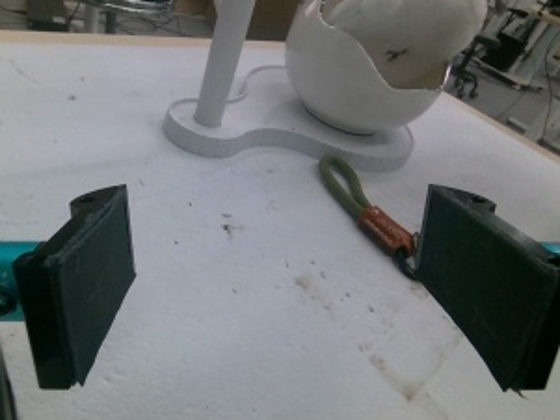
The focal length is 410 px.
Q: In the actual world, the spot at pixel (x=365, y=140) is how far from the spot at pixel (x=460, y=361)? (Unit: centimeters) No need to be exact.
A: 20 cm
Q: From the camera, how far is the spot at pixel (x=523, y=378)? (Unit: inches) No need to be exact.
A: 3 in
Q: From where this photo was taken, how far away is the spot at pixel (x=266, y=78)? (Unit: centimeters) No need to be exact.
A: 40 cm
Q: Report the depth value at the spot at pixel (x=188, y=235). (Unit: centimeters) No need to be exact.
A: 21 cm
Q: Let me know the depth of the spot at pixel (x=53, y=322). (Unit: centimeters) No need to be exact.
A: 7 cm
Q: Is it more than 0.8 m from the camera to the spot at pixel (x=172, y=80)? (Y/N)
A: N
